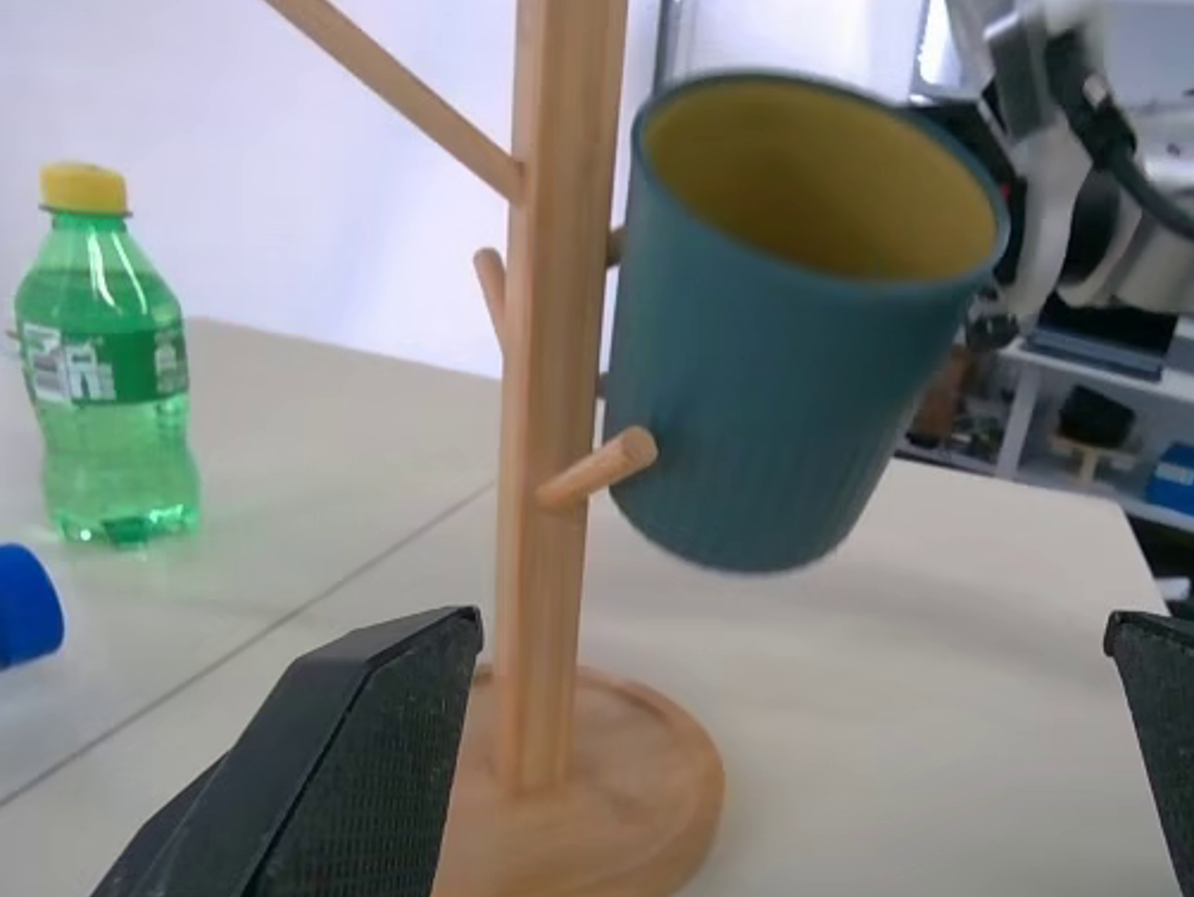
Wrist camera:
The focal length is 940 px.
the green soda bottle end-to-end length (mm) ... 167
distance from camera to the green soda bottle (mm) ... 396
